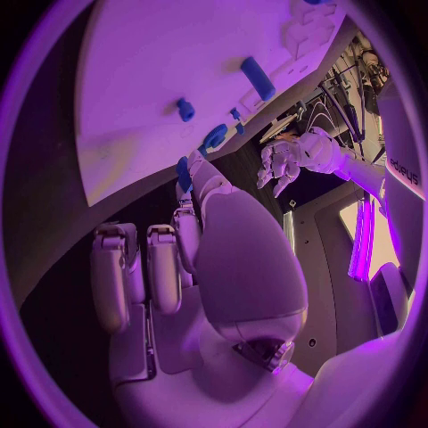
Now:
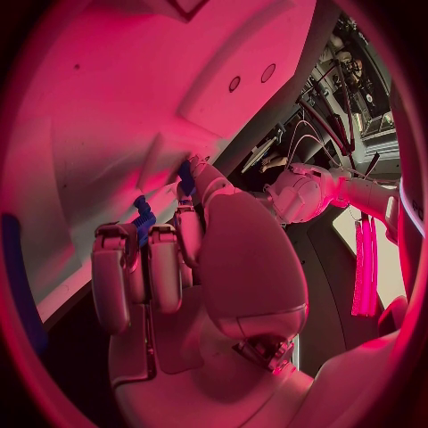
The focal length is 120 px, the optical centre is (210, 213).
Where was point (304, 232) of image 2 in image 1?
[311, 215]
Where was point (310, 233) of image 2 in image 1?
[317, 217]
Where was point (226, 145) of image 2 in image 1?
[268, 103]
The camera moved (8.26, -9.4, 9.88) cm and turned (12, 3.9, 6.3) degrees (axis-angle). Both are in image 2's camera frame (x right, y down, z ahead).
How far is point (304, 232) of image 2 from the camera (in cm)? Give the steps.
Same point in image 1: (311, 215)
Lens distortion: too large to triangulate
Depth: about 220.6 cm
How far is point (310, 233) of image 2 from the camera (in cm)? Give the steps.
Same point in image 1: (317, 217)
Lens distortion: too large to triangulate
Depth: about 198.9 cm
